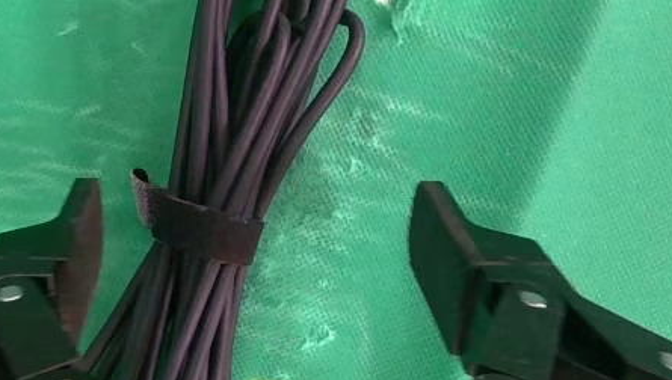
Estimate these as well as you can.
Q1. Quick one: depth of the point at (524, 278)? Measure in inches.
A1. 5.1 in

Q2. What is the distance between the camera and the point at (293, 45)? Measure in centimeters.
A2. 15.5 cm

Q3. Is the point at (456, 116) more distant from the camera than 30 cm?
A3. nope

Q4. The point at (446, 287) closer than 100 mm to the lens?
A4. nope

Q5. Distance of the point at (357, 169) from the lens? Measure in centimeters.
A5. 18.0 cm

